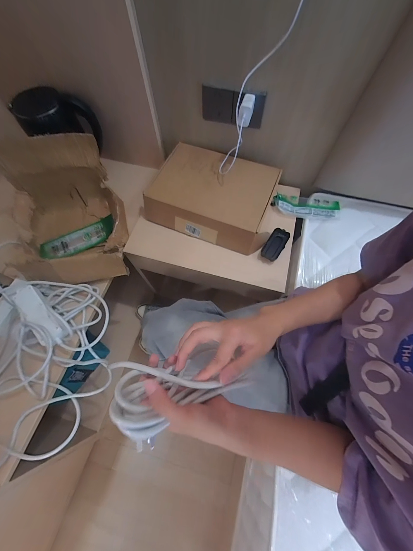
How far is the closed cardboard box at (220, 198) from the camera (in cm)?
67.1
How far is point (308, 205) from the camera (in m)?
0.679
